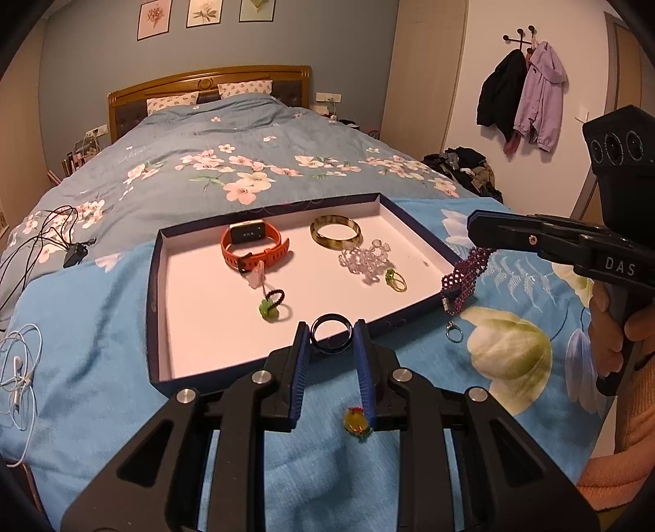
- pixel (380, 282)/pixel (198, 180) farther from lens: Pixel (198, 180).
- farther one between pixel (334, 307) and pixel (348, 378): Pixel (334, 307).
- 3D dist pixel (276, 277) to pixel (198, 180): 39.8 centimeters.
